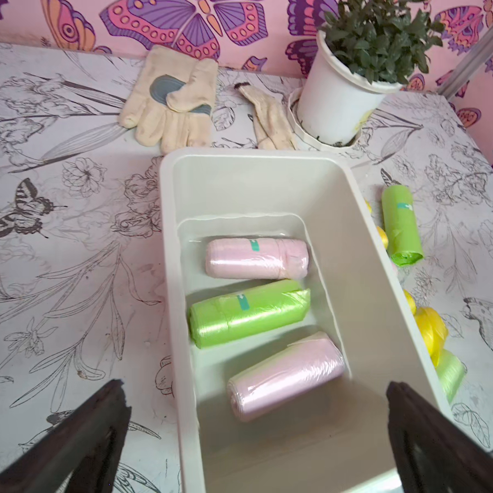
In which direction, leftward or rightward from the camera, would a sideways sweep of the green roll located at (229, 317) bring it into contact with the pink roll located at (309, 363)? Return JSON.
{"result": "rightward"}
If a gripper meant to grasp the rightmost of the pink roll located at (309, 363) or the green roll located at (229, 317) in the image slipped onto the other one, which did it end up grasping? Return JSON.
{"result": "the green roll"}
